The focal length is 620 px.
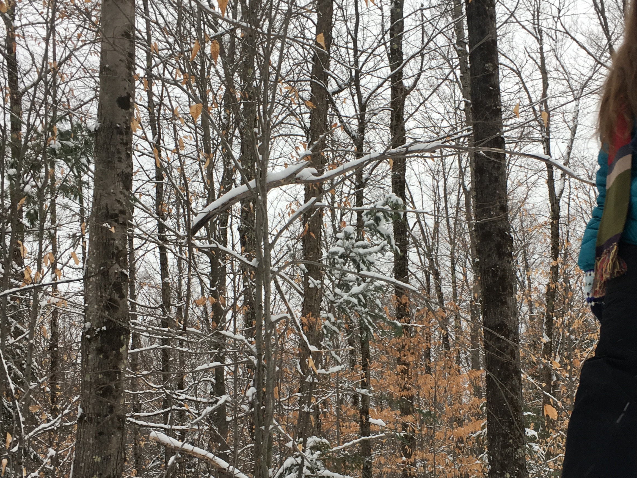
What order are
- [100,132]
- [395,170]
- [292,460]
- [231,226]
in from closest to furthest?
[100,132] → [231,226] → [292,460] → [395,170]

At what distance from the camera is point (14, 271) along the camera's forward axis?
5611 millimetres

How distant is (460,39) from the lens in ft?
21.7

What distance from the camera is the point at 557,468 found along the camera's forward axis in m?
9.36

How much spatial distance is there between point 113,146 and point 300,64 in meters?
1.17

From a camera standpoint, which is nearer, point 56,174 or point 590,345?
point 56,174

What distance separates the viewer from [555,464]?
31.0 ft

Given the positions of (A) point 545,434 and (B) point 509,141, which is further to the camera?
(A) point 545,434

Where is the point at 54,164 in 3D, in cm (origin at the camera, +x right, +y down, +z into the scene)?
(-249, -69, 622)

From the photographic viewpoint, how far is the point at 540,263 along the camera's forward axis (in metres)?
17.0

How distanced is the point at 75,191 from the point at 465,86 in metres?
4.80

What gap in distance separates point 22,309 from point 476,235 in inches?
154

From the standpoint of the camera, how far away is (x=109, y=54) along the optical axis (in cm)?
380

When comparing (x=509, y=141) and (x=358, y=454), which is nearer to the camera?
(x=509, y=141)

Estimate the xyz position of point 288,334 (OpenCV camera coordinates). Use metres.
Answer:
(-0.20, 0.66, 4.25)

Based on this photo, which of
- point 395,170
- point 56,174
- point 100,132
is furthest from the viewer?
point 395,170

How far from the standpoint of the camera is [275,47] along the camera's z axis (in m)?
3.38

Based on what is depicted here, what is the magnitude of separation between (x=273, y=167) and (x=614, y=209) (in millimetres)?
3287

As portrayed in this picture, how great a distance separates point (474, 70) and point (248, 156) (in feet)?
8.20

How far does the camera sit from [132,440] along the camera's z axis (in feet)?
21.2

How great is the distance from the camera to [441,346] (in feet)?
34.2

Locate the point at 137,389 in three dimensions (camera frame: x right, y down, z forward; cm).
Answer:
(-190, 159, 658)

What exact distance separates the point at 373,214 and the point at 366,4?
5.15 metres
